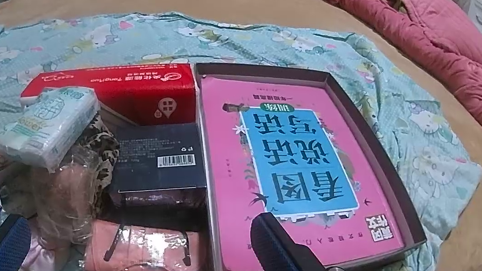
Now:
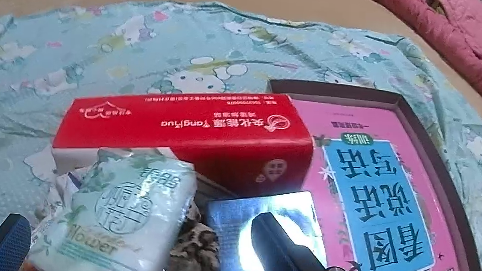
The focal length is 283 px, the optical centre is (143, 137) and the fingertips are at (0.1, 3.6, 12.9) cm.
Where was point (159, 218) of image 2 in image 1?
[67, 111]
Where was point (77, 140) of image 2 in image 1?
[36, 92]
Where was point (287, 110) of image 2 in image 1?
[182, 70]
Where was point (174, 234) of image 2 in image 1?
[78, 126]
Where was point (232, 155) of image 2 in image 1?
[133, 95]
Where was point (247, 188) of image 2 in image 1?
[148, 121]
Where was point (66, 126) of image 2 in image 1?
[31, 85]
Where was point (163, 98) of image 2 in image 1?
[98, 68]
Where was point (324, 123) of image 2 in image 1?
[245, 96]
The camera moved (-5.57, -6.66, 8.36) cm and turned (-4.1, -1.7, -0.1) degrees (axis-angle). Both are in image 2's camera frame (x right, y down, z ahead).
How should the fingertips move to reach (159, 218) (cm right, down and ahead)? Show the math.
In image 1: (67, 111)
Lens distortion: small
With the camera's turn undone = (67, 111) rotated by (4.1, 1.7, 0.1) degrees = (75, 91)
Parallax in y = 91 - 218 = -127 px
Pixels from centre = 91 - 137 = -46 px
Depth = (focal length * move down - pixels from centre * move ahead) / parallax = (283 * (-6.66) - (-46) * 8.36) / (-127) = (-1884.78 - (-384.56)) / (-127) = -1500.22 / (-127) = 11.8 cm
Right of the camera = (x - centre x) * depth / focal length = (159 - 143) * 11.8 / 283 = 0.7 cm
Down from the camera = (y - centre y) * depth / focal length = (218 - 137) * 11.8 / 283 = 3.4 cm
From the fingertips = (right, down, depth) - fingertips = (0.7, 3.4, 11.8) - (0.1, 3.6, 12.9) = (0.6, -0.2, -1.1) cm
Would the fingertips close on that exact spot? yes
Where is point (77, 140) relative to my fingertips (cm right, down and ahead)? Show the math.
In image 1: (36, 92)
Lens distortion: small
With the camera's turn undone = (36, 92) rotated by (4.1, 1.7, 0.1) degrees = (44, 71)
Parallax in y = 71 - 140 = -69 px
Pixels from centre = 71 - 137 = -66 px
Depth = (focal length * move down - pixels from centre * move ahead) / parallax = (283 * (-6.66) - (-66) * 8.36) / (-69) = (-1884.78 - (-551.76)) / (-69) = -1333.02 / (-69) = 19.3 cm
Right of the camera = (x - centre x) * depth / focal length = (77 - 143) * 19.3 / 283 = -4.5 cm
Down from the camera = (y - centre y) * depth / focal length = (140 - 137) * 19.3 / 283 = 0.2 cm
From the fingertips = (right, down, depth) - fingertips = (-4.5, 0.2, 19.3) - (0.1, 3.6, 12.9) = (-4.6, -3.4, 6.4) cm
Would the fingertips close on that exact spot? no
